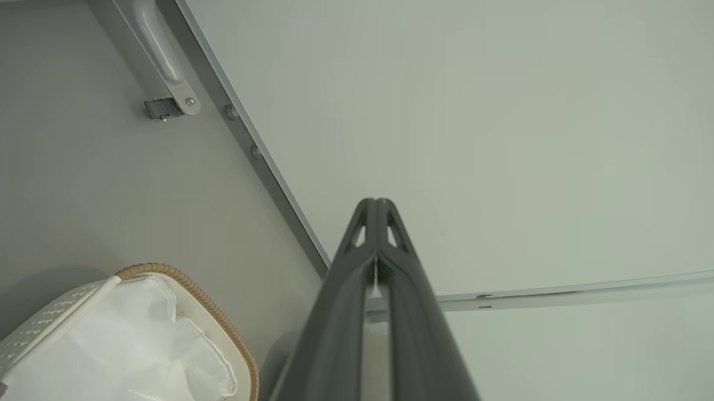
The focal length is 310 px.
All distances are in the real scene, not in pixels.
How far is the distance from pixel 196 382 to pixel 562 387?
4.054 feet

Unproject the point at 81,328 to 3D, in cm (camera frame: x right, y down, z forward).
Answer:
(-32.1, 15.0, 35.0)

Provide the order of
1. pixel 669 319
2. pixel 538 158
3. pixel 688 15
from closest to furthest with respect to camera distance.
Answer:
pixel 688 15
pixel 538 158
pixel 669 319

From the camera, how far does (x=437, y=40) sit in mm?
494

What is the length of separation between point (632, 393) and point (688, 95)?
3.689 feet

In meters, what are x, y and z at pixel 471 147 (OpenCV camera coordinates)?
(0.234, -0.109, 0.598)

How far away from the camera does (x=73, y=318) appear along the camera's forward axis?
0.262 m

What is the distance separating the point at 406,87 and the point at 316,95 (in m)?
0.178

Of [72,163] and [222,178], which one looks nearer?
[72,163]

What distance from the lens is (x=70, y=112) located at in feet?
1.391

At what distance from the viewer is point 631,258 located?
0.667 metres

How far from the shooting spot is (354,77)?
56.3 centimetres

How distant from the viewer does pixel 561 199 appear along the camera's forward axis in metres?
0.619

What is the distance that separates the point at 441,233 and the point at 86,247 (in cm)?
67.9

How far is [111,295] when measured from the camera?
14.16 inches

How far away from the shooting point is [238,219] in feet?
2.291

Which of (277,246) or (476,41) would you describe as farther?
(277,246)

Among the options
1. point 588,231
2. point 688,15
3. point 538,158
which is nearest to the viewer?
point 688,15

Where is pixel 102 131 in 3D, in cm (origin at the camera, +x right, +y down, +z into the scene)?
(-39.3, -10.7, 46.2)

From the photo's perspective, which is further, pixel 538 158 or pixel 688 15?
pixel 538 158

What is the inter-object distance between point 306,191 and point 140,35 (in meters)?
0.437

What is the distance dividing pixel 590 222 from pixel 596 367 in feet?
2.198

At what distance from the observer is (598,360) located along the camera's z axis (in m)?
0.933
